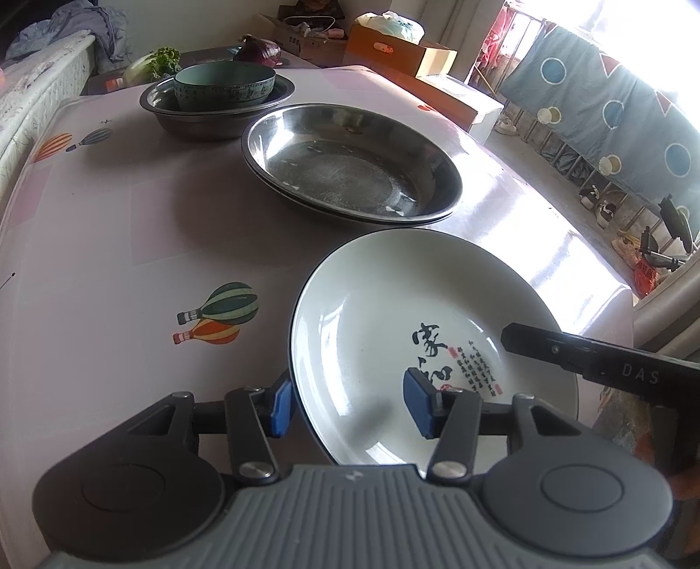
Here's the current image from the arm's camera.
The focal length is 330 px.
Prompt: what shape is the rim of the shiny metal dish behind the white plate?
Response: Round

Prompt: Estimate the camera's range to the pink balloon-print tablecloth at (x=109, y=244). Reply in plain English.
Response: Depth: 18.5 cm.

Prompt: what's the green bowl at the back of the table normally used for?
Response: It's normally used for holding or serving food.

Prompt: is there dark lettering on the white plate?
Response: Yes, the white plate has dark lettering on it.

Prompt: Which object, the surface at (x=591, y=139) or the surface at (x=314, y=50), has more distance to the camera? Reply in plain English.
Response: Probably the surface at (x=591, y=139).

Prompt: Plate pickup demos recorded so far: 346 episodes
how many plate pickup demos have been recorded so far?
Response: 346 episodes have been recorded so far.

